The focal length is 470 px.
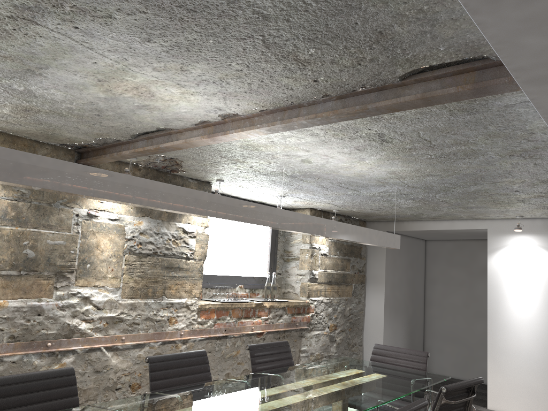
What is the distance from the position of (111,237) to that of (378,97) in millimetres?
2394

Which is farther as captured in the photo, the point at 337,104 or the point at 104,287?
the point at 104,287

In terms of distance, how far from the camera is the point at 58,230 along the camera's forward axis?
127 inches

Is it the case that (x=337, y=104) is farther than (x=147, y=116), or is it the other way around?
(x=147, y=116)

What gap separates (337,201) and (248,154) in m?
2.00

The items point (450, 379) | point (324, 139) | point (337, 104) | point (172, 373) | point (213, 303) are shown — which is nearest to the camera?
point (337, 104)

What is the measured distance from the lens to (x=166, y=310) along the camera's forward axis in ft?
12.8

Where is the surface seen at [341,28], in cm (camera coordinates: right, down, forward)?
(21, -55, 147)

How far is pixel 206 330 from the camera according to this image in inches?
165

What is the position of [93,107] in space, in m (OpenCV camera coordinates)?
(-0.91, -0.49, 2.39)

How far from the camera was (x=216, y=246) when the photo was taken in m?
4.90

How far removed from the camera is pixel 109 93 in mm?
2175

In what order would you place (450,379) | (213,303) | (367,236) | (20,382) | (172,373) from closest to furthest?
1. (20,382)
2. (172,373)
3. (367,236)
4. (213,303)
5. (450,379)

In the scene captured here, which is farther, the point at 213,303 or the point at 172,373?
the point at 213,303

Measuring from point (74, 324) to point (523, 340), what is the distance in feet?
15.1

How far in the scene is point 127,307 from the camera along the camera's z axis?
362 centimetres

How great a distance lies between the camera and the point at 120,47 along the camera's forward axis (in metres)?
1.70

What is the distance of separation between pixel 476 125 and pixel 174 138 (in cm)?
162

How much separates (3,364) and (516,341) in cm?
496

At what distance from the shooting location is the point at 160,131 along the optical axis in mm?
2790

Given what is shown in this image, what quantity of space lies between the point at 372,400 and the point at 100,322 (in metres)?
1.98

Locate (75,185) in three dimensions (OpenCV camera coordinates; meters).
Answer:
(-0.73, -0.07, 1.73)

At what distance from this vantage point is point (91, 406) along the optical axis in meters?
2.23
